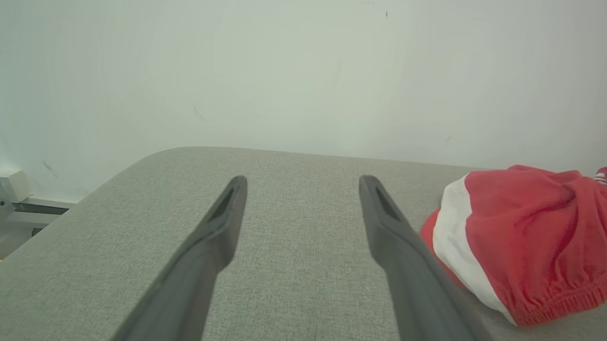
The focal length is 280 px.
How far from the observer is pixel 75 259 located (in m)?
0.259

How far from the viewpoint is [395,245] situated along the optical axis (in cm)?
8.2

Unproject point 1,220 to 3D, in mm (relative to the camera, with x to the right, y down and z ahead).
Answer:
(-799, 133, 679)

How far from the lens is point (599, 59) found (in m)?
0.540

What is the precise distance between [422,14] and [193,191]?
0.525 m

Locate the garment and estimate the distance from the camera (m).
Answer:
(538, 238), 0.208 m

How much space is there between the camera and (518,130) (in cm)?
61.0

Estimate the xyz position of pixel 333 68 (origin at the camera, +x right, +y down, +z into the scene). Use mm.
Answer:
(61, -213, 582)

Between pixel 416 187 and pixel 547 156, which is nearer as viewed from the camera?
pixel 416 187

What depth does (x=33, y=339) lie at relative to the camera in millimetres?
190

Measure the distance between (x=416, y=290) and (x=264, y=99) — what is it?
591 millimetres

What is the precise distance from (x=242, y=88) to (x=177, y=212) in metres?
0.372

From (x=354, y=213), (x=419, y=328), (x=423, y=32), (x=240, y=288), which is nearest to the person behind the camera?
(x=419, y=328)

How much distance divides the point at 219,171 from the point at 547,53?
67.0 centimetres

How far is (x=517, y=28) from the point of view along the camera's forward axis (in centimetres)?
53.0

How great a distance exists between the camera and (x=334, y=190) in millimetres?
369

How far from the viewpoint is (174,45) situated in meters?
0.583

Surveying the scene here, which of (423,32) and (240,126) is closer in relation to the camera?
(423,32)
